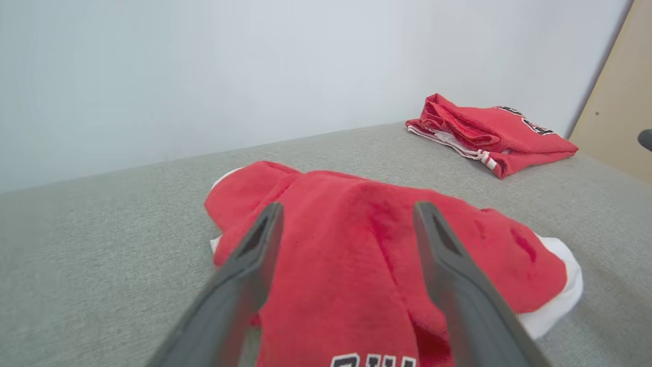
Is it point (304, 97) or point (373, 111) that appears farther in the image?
point (373, 111)

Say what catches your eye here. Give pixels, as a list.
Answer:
- jersey (493, 134)
- garment (352, 283)

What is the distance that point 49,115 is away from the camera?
1.345 ft

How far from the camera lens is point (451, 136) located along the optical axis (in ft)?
1.46

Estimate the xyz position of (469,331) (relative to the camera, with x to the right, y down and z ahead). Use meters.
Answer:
(0.028, 0.029, 0.063)

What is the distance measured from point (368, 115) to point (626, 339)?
1.765 ft

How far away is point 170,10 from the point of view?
1.391 feet

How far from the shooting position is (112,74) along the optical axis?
0.42 meters

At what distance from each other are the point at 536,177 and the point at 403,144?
0.602 ft

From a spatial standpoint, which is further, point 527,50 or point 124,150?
point 527,50

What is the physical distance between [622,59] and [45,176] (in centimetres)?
138.7

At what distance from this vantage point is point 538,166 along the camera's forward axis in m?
0.45

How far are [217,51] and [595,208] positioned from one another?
1.769 feet

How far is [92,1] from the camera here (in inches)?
14.98

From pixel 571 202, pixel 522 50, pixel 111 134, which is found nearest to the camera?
pixel 571 202

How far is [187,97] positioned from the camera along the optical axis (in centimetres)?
48.5

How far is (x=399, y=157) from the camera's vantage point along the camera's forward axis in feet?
1.40

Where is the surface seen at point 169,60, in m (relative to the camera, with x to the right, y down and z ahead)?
(-0.213, -0.167, 0.451)
